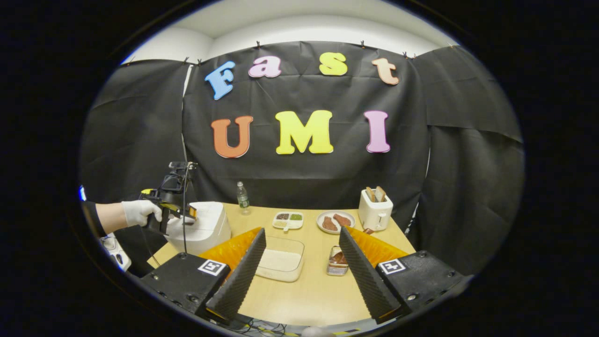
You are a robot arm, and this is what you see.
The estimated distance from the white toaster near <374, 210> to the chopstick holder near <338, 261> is 30.4 centimeters.
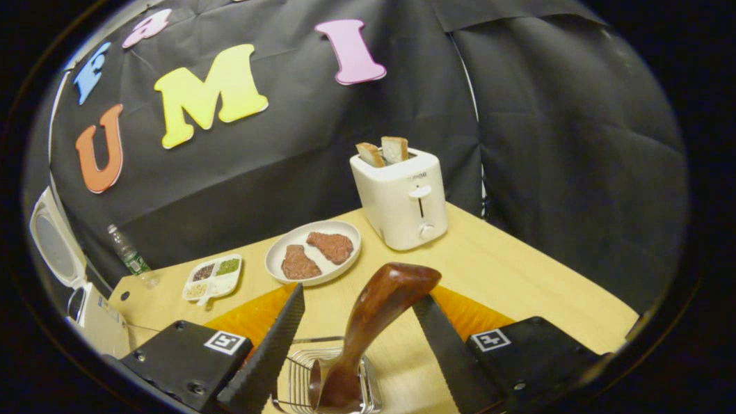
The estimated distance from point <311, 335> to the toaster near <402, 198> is 25.6 centimeters.
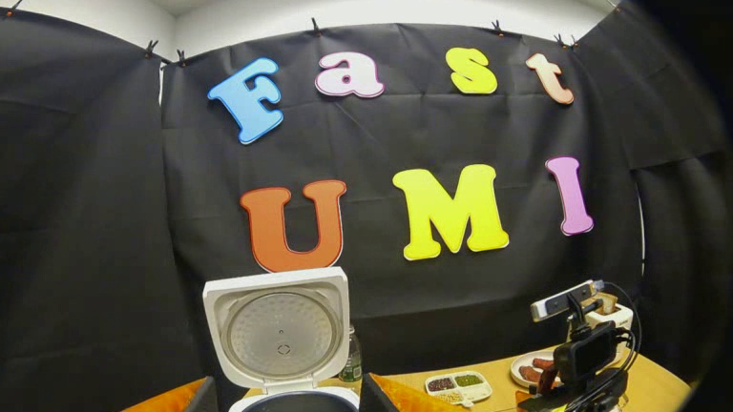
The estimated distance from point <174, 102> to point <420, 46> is 89.4 centimeters.
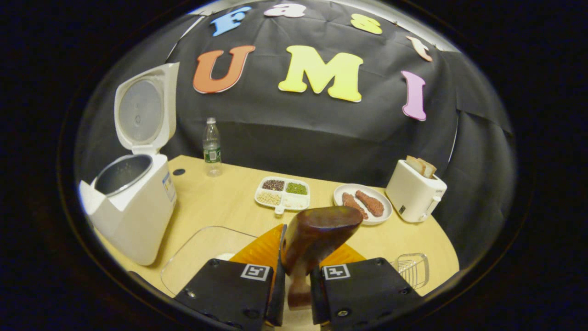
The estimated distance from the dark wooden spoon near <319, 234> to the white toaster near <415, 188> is 44.2 centimeters.
